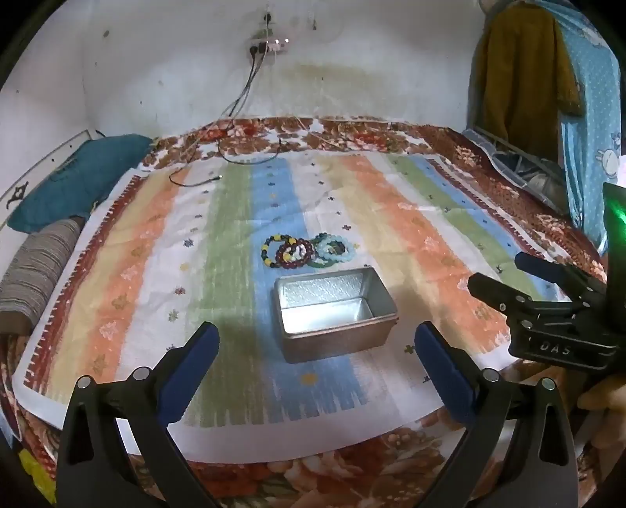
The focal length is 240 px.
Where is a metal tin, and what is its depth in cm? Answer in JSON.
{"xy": [344, 311], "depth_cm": 35.3}
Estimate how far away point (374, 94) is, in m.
0.958
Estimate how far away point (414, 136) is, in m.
1.002
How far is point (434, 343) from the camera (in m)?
0.090
